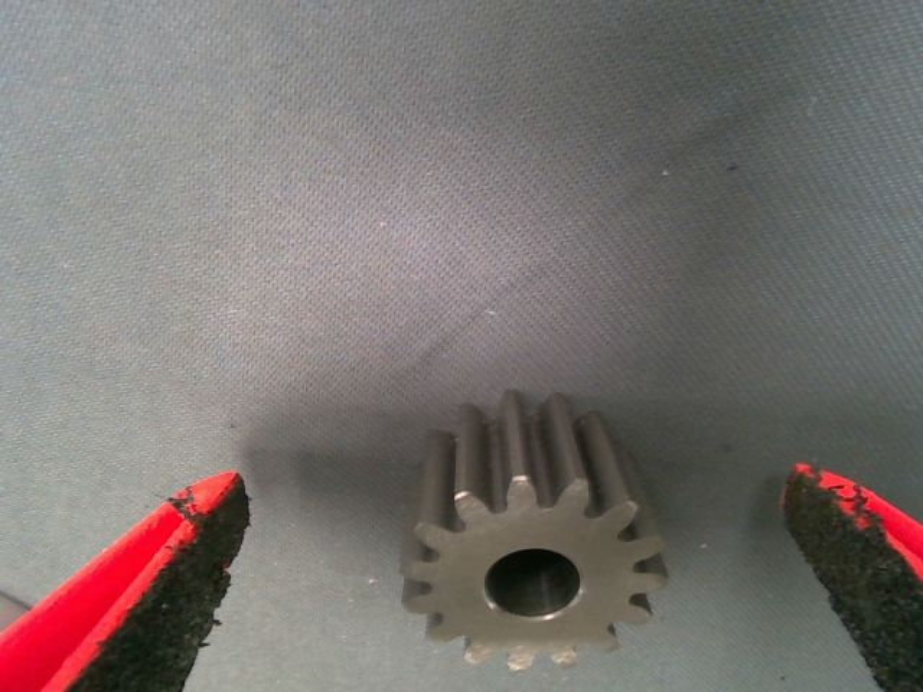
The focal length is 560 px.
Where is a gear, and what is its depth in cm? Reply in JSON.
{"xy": [534, 547], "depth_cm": 8.4}
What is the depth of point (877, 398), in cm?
10.3
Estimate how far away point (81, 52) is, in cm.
8.0
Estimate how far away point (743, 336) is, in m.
0.098
